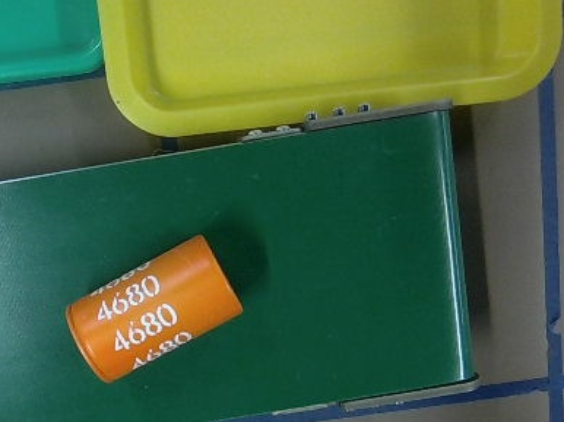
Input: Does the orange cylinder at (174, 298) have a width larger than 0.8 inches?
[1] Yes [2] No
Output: [1] Yes
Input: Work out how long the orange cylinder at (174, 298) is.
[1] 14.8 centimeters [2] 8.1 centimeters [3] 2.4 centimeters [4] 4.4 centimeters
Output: [2] 8.1 centimeters
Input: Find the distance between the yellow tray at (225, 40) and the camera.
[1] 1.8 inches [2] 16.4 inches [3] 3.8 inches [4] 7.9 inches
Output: [2] 16.4 inches
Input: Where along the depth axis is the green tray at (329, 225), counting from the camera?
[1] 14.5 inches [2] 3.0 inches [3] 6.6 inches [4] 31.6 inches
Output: [1] 14.5 inches
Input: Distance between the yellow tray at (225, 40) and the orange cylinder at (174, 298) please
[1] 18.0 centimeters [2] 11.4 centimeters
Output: [1] 18.0 centimeters
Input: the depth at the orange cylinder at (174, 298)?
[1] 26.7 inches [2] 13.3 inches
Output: [2] 13.3 inches
